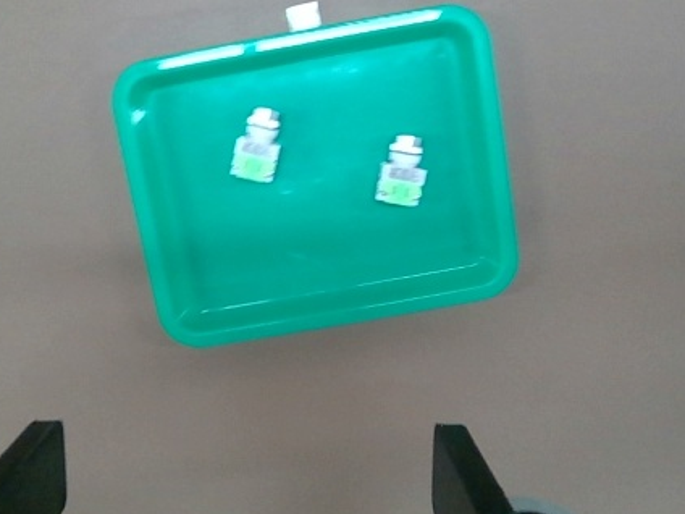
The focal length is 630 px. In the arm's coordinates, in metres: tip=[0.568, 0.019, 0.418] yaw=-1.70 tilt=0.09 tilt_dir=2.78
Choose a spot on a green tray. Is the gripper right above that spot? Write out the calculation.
Green tray: pixel (298, 251)
Going straight down, the gripper lands at: (289, 188)
Offset right in the picture ≈ 0.008 m
Offset up in the picture ≈ -0.060 m
Picture right, in the arm's axes = (cos(yaw), sin(yaw)) = (cos(-1.70), sin(-1.70)) = (-0.129, -0.992)
Picture up, in the arm's axes = (-sin(yaw), cos(yaw)) = (0.992, -0.129)
Move = offset right · picture right + offset up · picture up = 0.008 · (-0.129, -0.992) + (-0.060) · (0.992, -0.129) = (-0.061, 0.000) m
New position = tip + move = (0.568, 0.019) + (-0.061, 0.000) = (0.507, 0.019) m
Length of the move = √((-0.061)² + 0.000²) = 0.061 m
Lined up (within 0.02 m)? 0.061 ≥ 0.02, so no
